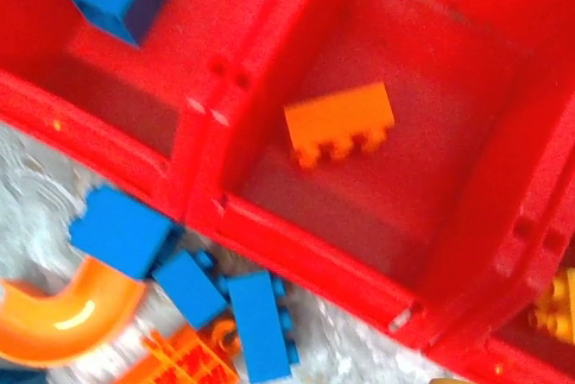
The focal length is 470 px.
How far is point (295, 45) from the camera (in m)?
0.189
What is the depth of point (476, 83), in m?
0.243
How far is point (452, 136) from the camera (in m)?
0.242
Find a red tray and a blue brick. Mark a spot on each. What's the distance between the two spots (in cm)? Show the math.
Red tray: at (121, 107), depth ~ 24.6 cm
Blue brick: at (121, 232), depth ~ 21.0 cm
Gap across the image ~ 6.7 cm
Depth gap = 24.6 - 21.0 = 3.6 cm
Straight-line distance = sqrt(gap across the image**2 + depth gap**2) = sqrt(6.7**2 + 3.6**2) = 7.6 cm
